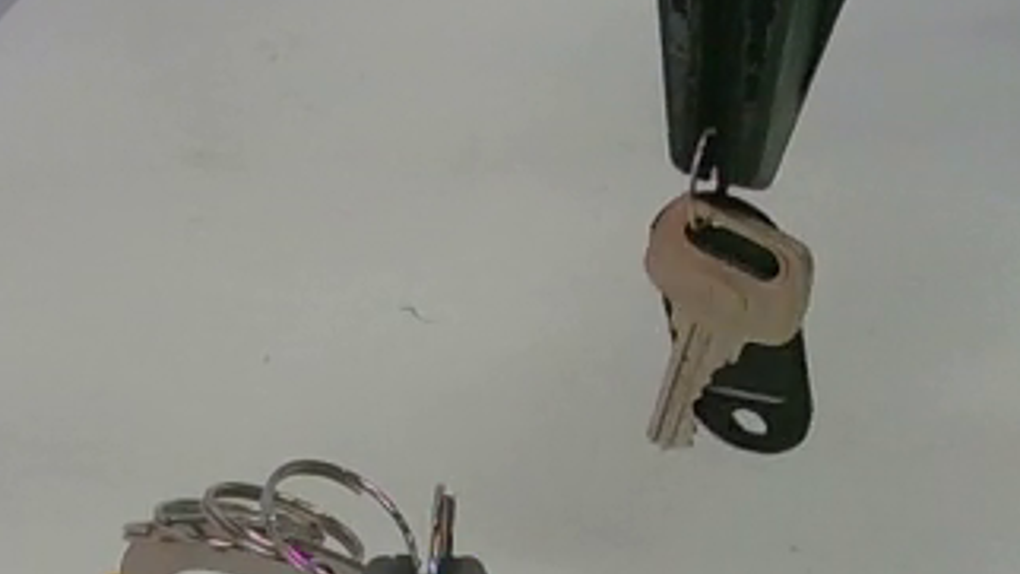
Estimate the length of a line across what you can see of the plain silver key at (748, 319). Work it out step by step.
Physical span ≈ 1.8 cm
Opposite edges: (674, 321), (803, 319)
Apparent span = √((803 - 674)² + (321 - 319)²) = 129 px
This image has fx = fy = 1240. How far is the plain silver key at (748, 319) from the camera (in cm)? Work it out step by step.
Depth = focal length × physical span / apparent span = 1240 × 1.8 / 129 = 17.3 cm
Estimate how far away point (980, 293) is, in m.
0.364
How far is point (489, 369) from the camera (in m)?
0.410
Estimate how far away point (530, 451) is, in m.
0.380
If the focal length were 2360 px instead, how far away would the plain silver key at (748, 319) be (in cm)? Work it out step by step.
Depth = focal length × physical span / apparent span = 2360 × 1.8 / 129 = 32.9 cm
